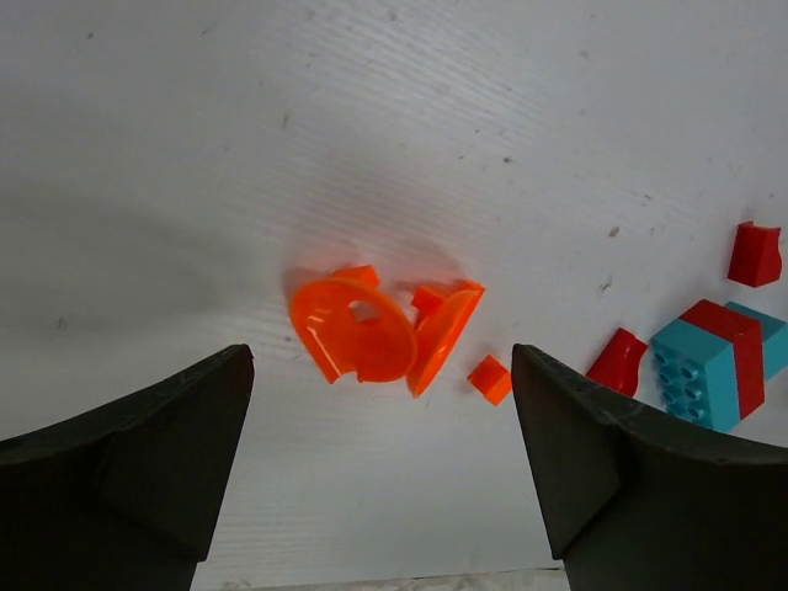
> Bucketing x into two bins where bin 0 is the right half, which does the red block at pixel (720, 320) fall in, column 0 or column 1?
Column 0
> Could the gripper sweep through the whole left half of the photo and hit the red block at pixel (720, 320)?
No
